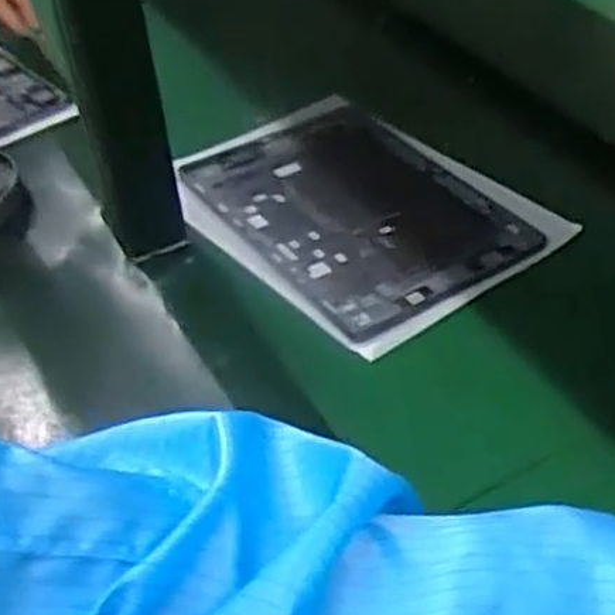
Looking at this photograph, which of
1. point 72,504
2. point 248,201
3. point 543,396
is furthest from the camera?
point 248,201

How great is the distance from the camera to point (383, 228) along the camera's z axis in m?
0.694

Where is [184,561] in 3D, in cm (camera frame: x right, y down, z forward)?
(-3.0, 6.4, 24.4)

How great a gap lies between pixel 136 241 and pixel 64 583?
46.8cm

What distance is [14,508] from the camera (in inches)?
9.67

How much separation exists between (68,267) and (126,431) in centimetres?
40.0

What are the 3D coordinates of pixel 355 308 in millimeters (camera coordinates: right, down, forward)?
(33, 1, 624)

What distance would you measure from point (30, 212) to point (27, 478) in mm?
520

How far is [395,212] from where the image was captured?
0.712 metres

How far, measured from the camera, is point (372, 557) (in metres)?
0.265

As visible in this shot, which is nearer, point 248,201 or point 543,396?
point 543,396

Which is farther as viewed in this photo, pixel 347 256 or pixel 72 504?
pixel 347 256

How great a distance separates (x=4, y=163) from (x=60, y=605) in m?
0.600

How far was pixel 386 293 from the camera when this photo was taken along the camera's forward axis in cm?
63.5

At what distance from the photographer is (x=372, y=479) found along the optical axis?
0.270 m

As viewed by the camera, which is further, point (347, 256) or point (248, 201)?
point (248, 201)

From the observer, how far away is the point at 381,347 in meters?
0.597

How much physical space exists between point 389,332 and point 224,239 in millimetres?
167

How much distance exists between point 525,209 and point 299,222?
0.556 feet

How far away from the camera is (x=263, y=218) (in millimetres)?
721

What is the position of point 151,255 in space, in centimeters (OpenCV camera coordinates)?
(-10.8, -3.7, 68.7)

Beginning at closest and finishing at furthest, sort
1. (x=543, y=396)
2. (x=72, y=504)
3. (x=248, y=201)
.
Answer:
1. (x=72, y=504)
2. (x=543, y=396)
3. (x=248, y=201)

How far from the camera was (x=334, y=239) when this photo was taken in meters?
0.682
